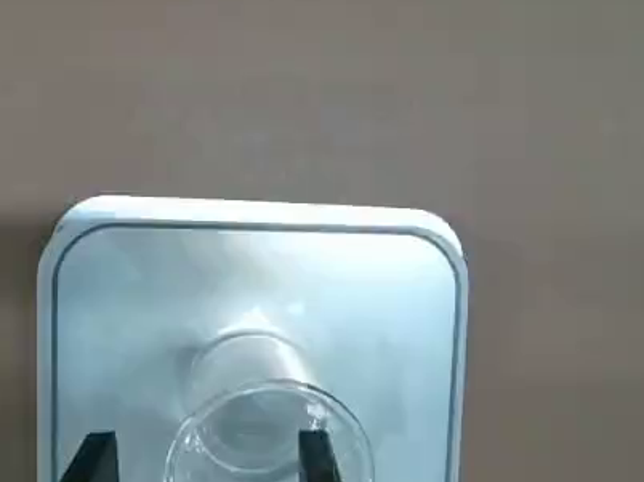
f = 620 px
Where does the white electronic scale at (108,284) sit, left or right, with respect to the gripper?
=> Left.
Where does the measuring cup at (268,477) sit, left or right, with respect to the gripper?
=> Right.
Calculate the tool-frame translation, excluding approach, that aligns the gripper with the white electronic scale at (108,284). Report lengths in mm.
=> Left by 36 mm / up by 34 mm.
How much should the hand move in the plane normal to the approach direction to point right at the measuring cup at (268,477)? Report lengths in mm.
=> Right by 16 mm / down by 31 mm.
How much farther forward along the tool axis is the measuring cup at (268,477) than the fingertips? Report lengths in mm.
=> About 47 mm.
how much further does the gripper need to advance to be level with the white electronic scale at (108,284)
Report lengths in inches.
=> About 1.9 in.
